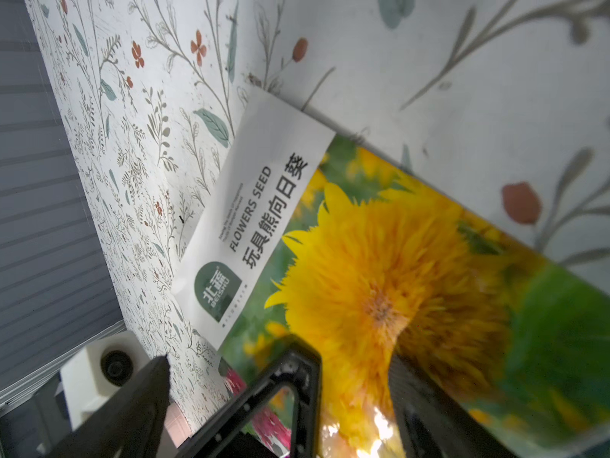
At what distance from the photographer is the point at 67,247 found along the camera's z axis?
563 mm

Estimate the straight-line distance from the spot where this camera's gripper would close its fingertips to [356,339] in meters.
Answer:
0.033

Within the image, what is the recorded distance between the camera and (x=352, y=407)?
116mm

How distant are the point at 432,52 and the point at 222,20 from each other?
96mm

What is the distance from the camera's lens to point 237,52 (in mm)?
117

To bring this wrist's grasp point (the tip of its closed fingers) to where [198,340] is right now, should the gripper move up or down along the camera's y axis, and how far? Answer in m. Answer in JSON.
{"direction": "down", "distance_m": 0.084}

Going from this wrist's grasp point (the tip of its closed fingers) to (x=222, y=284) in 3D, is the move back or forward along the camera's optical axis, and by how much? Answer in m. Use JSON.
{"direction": "forward", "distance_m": 0.029}

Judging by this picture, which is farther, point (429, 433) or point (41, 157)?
point (41, 157)

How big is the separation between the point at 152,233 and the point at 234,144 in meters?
0.224

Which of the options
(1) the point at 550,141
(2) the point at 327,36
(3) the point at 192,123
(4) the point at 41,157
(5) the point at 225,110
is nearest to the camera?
(1) the point at 550,141

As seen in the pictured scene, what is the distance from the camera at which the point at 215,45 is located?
0.406ft

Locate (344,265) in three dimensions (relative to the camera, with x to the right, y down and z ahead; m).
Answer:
(0.015, 0.013, 0.106)

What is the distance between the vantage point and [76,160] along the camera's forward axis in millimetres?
440

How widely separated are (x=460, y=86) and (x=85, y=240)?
785mm

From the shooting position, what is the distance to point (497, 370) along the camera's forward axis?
3.52 inches

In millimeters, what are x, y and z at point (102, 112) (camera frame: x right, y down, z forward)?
(-225, -120, 263)

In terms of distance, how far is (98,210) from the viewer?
46.2 centimetres

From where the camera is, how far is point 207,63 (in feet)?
0.432

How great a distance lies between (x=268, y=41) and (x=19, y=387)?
1.076 m

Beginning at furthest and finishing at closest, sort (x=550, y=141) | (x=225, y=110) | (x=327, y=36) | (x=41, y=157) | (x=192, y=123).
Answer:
(x=41, y=157)
(x=192, y=123)
(x=225, y=110)
(x=327, y=36)
(x=550, y=141)

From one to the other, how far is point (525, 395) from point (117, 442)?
11.7 cm

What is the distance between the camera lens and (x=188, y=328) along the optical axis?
0.336m

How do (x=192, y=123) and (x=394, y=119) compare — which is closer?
(x=394, y=119)

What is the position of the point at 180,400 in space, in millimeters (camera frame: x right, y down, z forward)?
(-306, 388, 604)

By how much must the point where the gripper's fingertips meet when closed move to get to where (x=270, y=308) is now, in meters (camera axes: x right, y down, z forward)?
(-0.008, -0.016, 0.018)

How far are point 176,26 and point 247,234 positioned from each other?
4.69 inches

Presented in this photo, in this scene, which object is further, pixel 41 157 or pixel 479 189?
pixel 41 157
